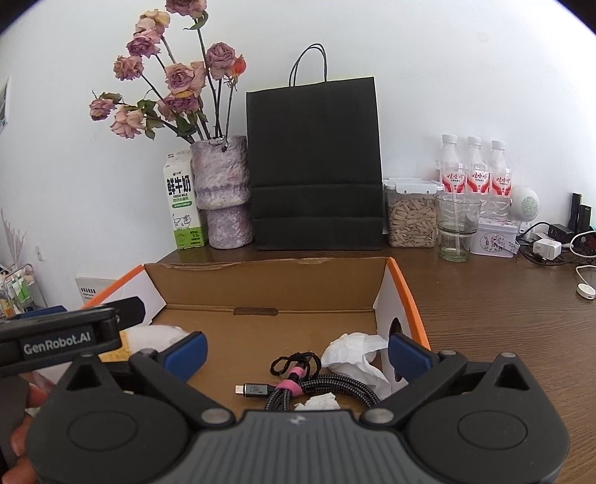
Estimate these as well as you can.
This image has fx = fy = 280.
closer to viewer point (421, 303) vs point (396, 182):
point (421, 303)
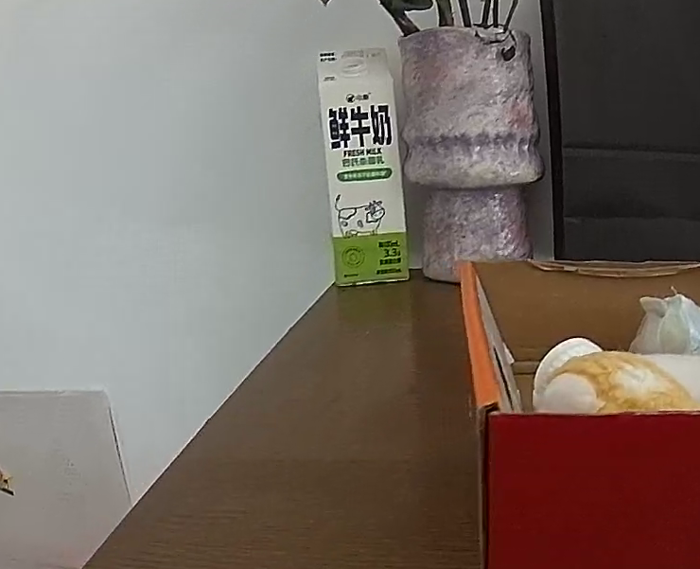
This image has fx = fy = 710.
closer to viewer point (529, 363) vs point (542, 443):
point (542, 443)
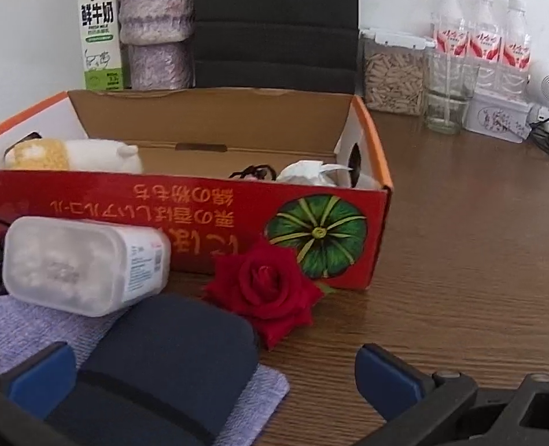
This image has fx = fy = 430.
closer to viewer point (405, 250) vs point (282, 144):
point (405, 250)
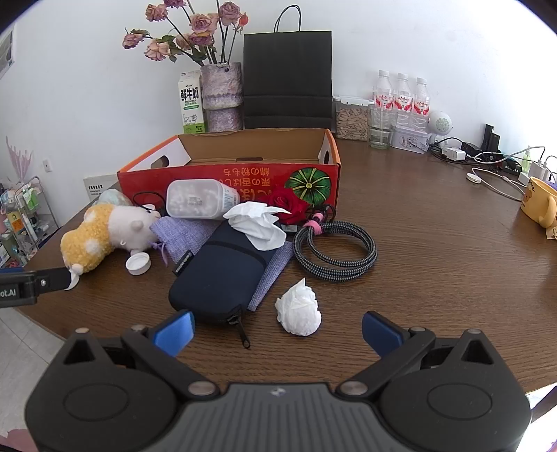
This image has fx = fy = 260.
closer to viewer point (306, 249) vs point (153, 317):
point (153, 317)
